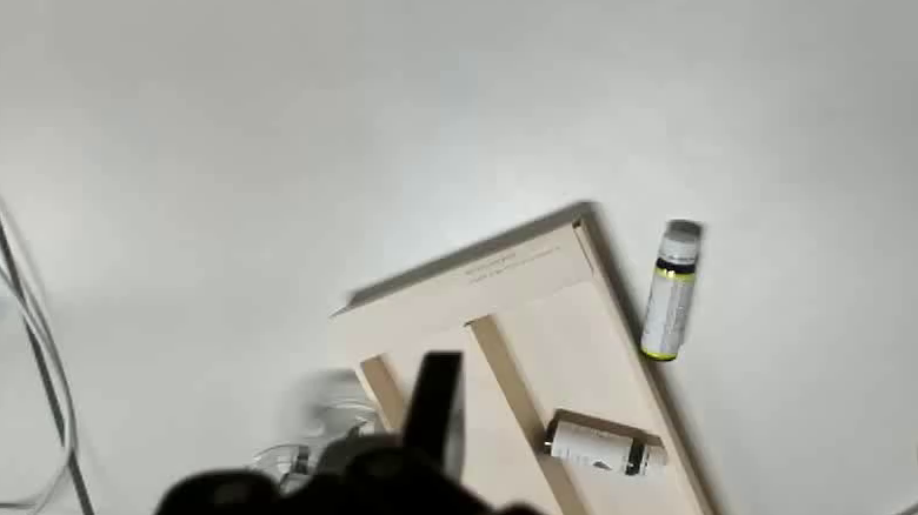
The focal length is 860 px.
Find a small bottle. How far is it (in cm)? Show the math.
Location: (672, 285)
Endpoints: (658, 360), (684, 221)
Size in pixels = √((684 - 658)² + (360 - 221)²) = 141 px
Physical size ≈ 9.0 cm
Depth = focal length × physical size / size in pixels = 860 × 9.0 / 141 = 54.9 cm
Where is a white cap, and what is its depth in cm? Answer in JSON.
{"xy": [683, 232], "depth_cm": 52.0}
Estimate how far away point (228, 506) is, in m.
0.10
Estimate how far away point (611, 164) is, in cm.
51.5
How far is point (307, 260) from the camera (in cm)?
58.6
